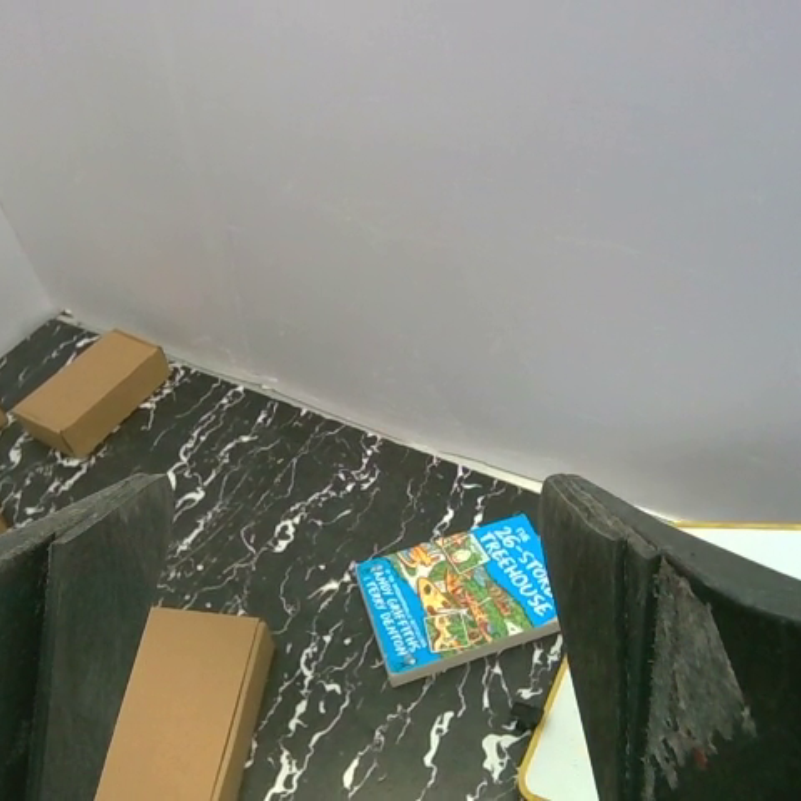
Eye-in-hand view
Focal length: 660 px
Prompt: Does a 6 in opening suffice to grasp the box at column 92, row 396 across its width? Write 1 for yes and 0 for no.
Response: 1

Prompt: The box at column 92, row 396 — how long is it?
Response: 0.185 m

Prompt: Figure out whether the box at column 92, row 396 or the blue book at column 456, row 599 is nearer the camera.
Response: the blue book

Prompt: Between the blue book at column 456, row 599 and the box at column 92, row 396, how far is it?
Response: 0.533 m

